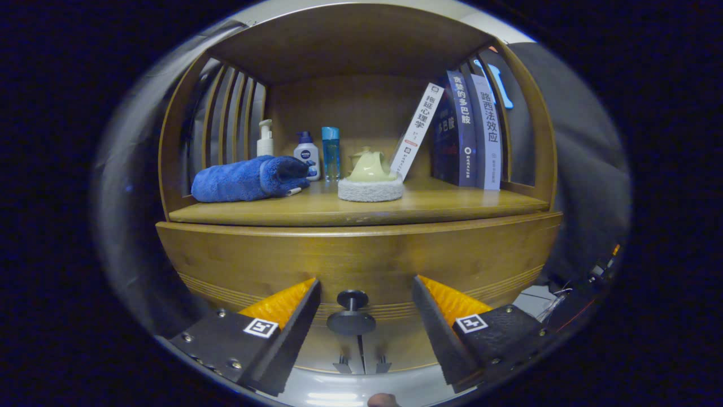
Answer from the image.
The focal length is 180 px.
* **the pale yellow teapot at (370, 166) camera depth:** 194 mm
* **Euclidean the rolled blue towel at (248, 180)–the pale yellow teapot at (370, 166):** 150 mm
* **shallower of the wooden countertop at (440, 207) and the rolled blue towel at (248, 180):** the wooden countertop
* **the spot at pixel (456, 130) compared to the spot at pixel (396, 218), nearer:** the spot at pixel (396, 218)
